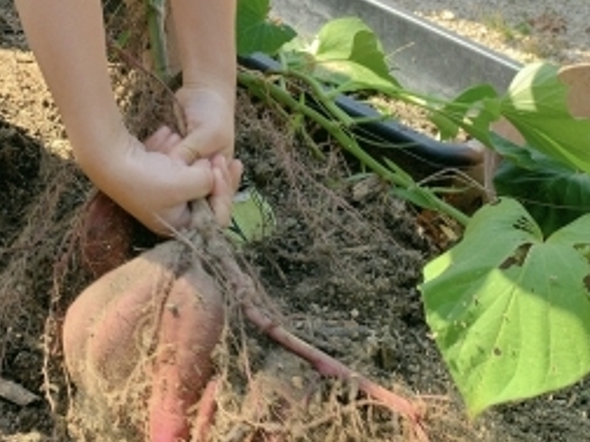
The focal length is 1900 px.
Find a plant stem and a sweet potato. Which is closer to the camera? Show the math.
Plant stem: pixel (342, 139), depth ≈ 137.6 cm
Sweet potato: pixel (181, 365), depth ≈ 107.1 cm
Compare the depths: 107.1 < 137.6
Closer: sweet potato
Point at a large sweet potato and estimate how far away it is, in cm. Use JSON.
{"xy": [155, 333], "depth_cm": 108.3}
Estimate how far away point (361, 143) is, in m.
1.428
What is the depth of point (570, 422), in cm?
119.9
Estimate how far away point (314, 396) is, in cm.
104.3
